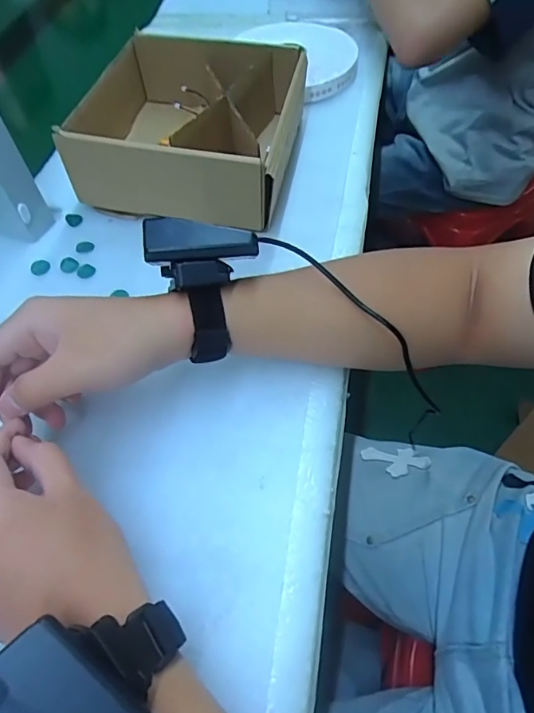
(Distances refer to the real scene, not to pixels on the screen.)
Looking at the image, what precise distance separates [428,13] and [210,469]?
53.1cm

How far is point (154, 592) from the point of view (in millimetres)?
285

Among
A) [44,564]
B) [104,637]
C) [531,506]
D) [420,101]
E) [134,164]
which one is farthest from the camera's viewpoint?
[420,101]

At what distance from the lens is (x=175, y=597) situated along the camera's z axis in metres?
0.282

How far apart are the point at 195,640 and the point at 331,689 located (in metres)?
0.418

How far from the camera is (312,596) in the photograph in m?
0.282

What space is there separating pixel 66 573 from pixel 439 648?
0.360m

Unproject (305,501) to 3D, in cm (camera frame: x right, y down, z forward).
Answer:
(2.5, 9.4, 30.8)

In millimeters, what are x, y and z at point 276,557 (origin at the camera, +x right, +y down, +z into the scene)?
(6, 123, 292)

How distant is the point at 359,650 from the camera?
644 mm

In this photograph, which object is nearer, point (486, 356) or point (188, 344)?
point (188, 344)

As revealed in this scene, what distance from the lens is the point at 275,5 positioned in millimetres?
697

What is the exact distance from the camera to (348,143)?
497 mm

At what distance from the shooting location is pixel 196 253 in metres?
0.290

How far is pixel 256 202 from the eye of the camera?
1.358 feet

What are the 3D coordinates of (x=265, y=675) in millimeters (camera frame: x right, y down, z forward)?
(-1, 174, 260)

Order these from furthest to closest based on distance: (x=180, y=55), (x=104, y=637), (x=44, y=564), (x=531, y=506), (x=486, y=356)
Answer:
(x=180, y=55) → (x=531, y=506) → (x=486, y=356) → (x=44, y=564) → (x=104, y=637)

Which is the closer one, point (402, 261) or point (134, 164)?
point (402, 261)

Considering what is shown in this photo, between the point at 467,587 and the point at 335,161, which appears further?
the point at 335,161

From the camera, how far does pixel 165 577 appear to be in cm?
28.9

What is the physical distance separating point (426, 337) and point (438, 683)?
0.306 m

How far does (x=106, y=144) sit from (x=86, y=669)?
1.196 ft

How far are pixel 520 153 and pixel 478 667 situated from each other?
0.761 meters
